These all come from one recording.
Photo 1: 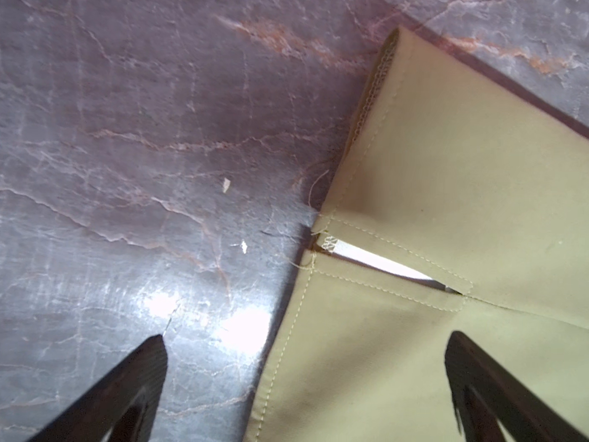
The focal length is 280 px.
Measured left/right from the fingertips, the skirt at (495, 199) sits 8.9cm right.
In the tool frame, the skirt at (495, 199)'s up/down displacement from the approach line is 2.4cm up.
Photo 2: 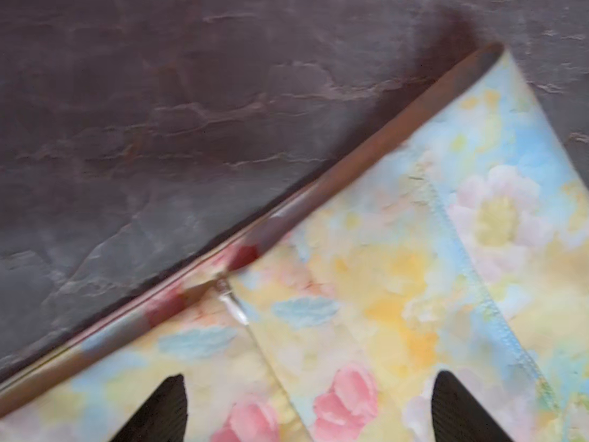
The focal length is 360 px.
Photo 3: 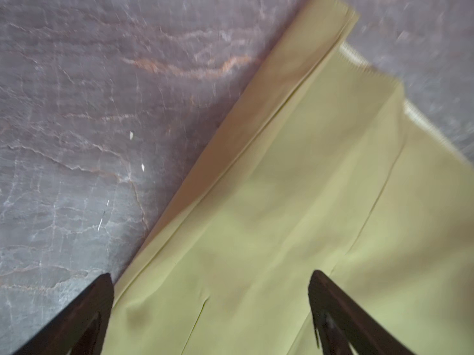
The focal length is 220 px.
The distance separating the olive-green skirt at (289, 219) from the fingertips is 14.3cm.
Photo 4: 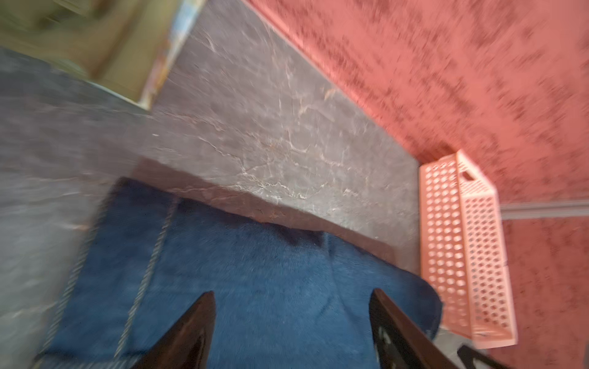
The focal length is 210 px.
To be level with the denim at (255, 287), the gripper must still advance 7.5cm.
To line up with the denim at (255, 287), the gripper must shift left.
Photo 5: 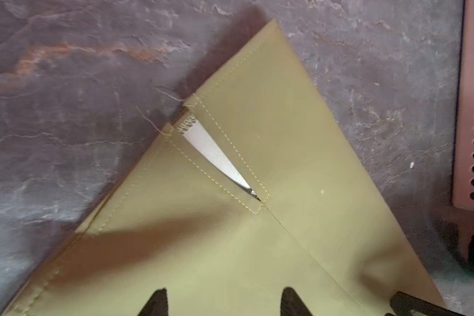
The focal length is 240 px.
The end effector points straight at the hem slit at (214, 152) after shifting 0.4cm left and 2.0cm up.
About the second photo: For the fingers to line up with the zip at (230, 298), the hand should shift 3.1cm left.
